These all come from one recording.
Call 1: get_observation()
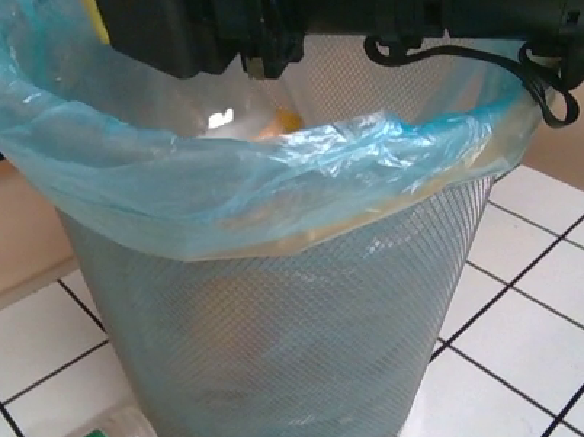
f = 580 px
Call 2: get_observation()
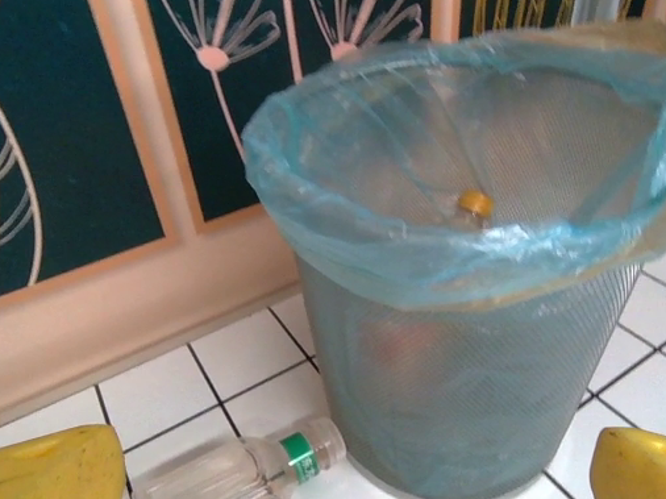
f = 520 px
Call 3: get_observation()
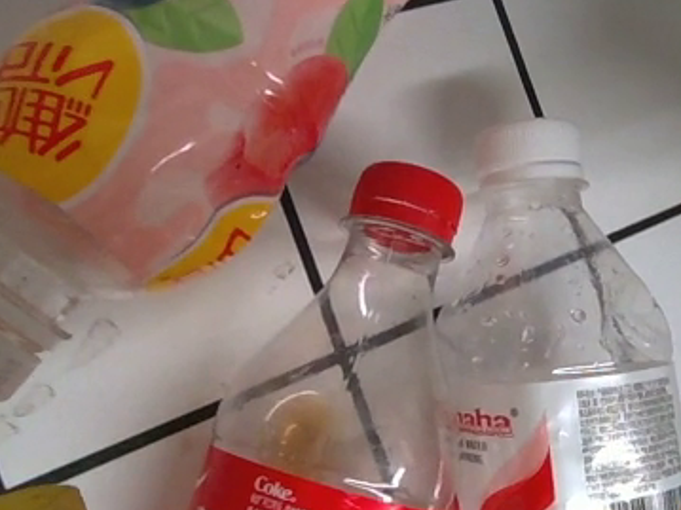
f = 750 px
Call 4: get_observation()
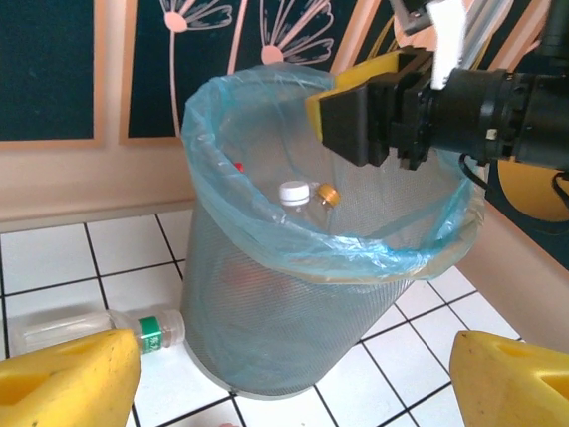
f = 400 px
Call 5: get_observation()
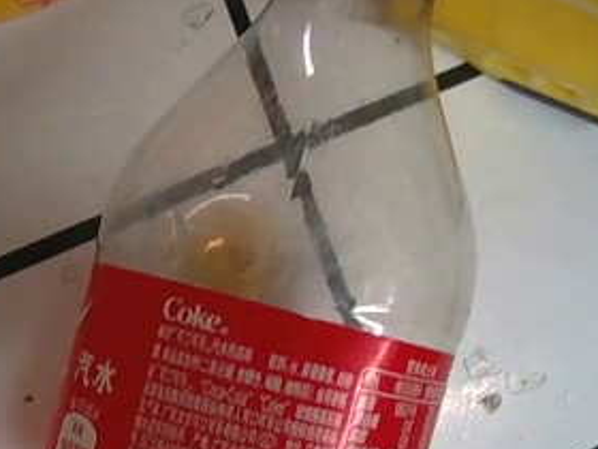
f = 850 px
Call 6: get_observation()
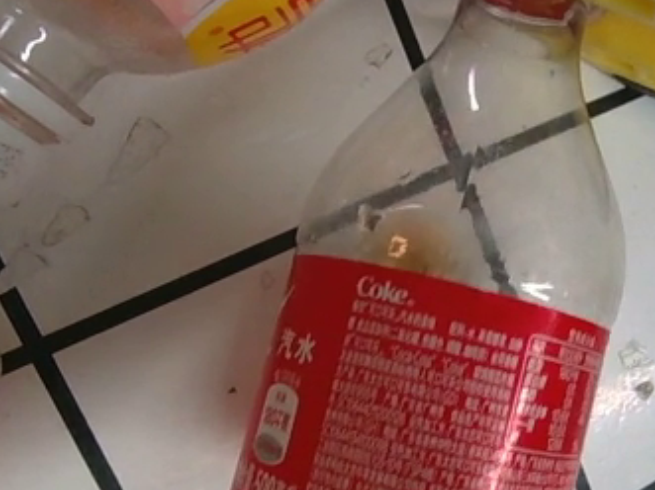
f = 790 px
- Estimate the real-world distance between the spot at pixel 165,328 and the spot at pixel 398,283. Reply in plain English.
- The spot at pixel 165,328 and the spot at pixel 398,283 sit about 7.0 centimeters from each other.
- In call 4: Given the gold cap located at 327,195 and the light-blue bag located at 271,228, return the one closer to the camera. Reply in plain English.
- Looking at the gold cap located at 327,195 and the light-blue bag located at 271,228, the camera sits closer to the light-blue bag.
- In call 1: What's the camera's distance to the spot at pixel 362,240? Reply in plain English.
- The spot at pixel 362,240 sits 21.8 centimeters from the camera.
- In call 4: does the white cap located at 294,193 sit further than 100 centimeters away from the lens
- No.
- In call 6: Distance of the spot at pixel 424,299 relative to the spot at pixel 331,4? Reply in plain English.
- The actual distance between the spot at pixel 331,4 and the spot at pixel 424,299 is close to 8.8 centimeters.
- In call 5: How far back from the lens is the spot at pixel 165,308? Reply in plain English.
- Along the camera's viewing axis, the spot at pixel 165,308 is 11.4 centimeters out.
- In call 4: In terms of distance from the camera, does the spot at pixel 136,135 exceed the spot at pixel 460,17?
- Yes.
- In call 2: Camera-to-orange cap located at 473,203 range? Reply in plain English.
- Seen from the camera, the orange cap located at 473,203 lies at a depth of 45.8 centimeters.
